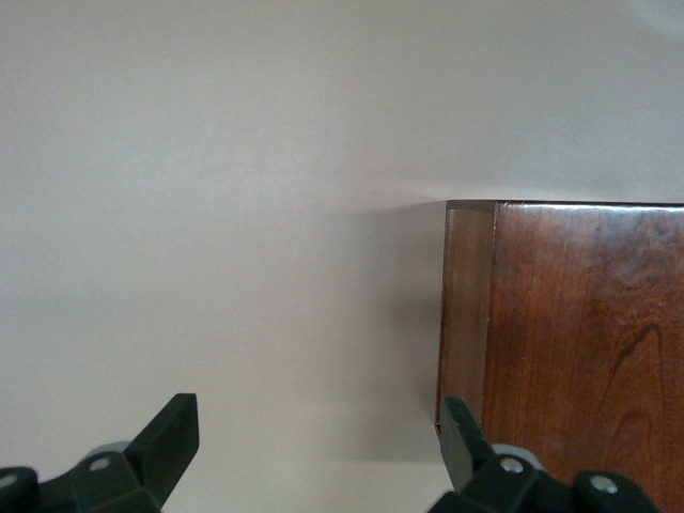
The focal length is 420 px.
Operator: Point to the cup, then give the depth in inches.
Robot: Can't see any cup.
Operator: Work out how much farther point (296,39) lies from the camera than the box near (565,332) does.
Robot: ~6.7 inches.
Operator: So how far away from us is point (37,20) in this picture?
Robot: ~22.5 inches.
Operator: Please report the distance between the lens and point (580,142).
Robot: ~22.8 inches.
